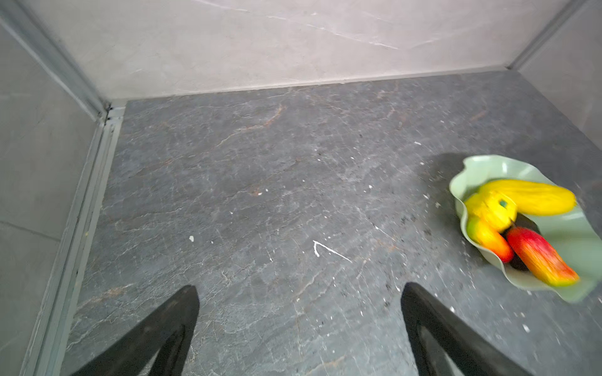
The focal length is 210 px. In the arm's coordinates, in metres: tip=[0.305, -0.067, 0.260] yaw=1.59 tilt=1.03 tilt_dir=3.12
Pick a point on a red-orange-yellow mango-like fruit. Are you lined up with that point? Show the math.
Red-orange-yellow mango-like fruit: pixel (531, 247)
Going straight down, the gripper lands at: (288, 316)
Gap right in the picture ≈ 0.363 m
Gap up in the picture ≈ 0.077 m
Picture right, in the arm's axes = (cos(yaw), sin(yaw)) = (cos(1.59), sin(1.59)) = (-0.019, 1.000)
Picture up, in the arm's axes = (-sin(yaw), cos(yaw)) = (-1.000, -0.019)
Move = gap right × picture right + gap up × picture up = 0.363 × (-0.019, 1.000) + 0.077 × (-1.000, -0.019) = (-0.084, 0.362) m
New position = tip + move = (0.305, -0.067) + (-0.084, 0.362) = (0.221, 0.295) m
Distance to move = √((-0.084)² + 0.362²) = 0.372 m
Lined up (within 0.02 m)? 0.372 ≥ 0.02, so no
